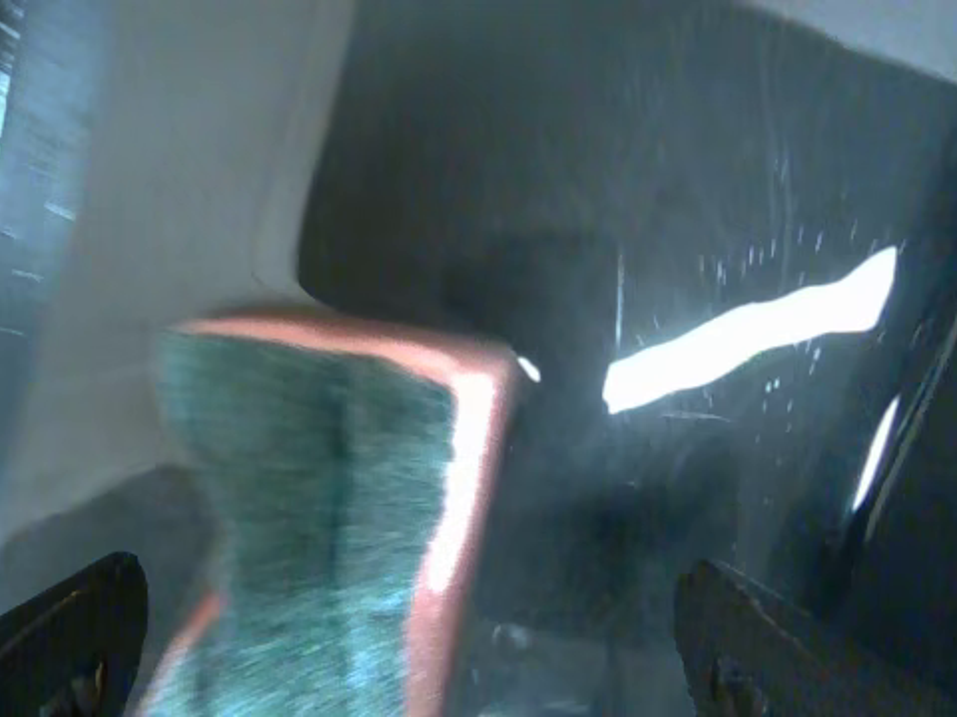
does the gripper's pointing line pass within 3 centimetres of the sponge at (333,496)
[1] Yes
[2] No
[1]
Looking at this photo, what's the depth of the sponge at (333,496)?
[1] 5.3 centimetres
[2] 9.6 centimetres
[2]
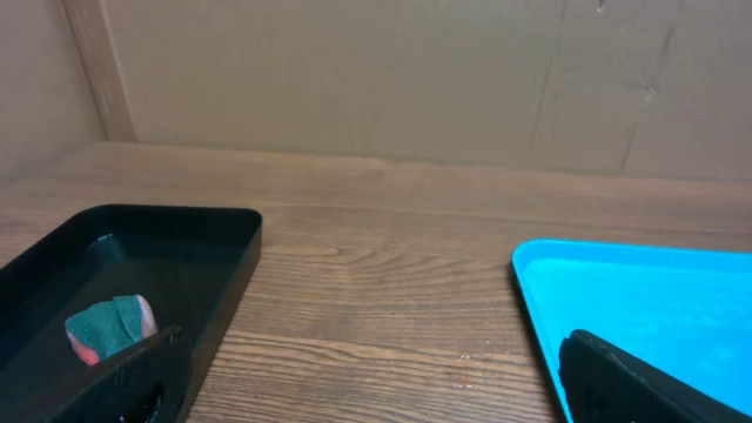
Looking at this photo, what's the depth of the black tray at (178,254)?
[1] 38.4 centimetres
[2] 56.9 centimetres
[1]
